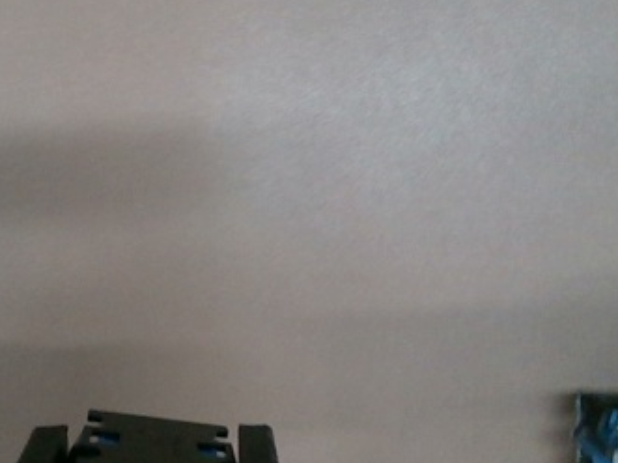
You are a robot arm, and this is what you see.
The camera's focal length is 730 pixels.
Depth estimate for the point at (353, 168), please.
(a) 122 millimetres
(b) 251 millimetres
b
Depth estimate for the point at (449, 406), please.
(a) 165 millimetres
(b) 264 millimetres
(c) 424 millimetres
b
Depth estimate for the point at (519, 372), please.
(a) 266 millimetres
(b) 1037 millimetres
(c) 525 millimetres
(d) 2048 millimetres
a
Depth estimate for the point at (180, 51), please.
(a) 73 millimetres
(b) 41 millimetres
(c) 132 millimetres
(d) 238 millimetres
d
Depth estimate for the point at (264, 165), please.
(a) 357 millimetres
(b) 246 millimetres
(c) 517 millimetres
b
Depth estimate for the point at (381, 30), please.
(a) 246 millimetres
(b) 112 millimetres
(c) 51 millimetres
a
